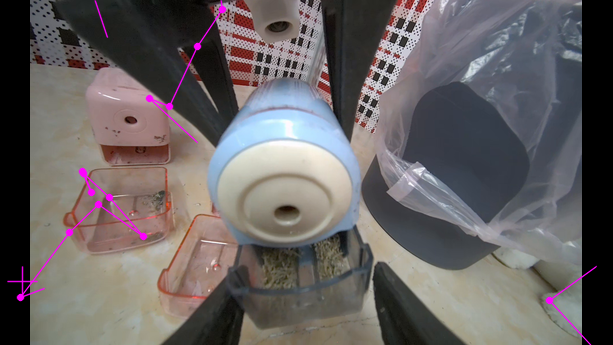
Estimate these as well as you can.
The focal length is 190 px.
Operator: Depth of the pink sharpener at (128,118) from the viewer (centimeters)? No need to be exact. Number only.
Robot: 18
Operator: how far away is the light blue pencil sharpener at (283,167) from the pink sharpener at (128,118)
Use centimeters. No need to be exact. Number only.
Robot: 21
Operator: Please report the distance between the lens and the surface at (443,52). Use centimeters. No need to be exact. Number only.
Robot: 15
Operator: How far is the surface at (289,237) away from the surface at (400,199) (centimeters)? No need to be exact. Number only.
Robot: 17
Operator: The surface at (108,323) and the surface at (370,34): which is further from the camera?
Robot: surface at (108,323)
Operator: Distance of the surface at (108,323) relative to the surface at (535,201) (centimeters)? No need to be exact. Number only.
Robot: 31
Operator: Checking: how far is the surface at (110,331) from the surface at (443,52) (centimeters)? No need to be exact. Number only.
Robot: 28
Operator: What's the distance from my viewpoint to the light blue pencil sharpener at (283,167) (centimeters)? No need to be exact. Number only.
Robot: 6
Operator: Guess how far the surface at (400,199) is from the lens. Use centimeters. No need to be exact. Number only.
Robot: 20
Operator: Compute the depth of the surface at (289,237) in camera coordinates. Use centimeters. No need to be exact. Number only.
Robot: 7
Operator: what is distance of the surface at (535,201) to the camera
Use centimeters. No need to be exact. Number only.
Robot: 15
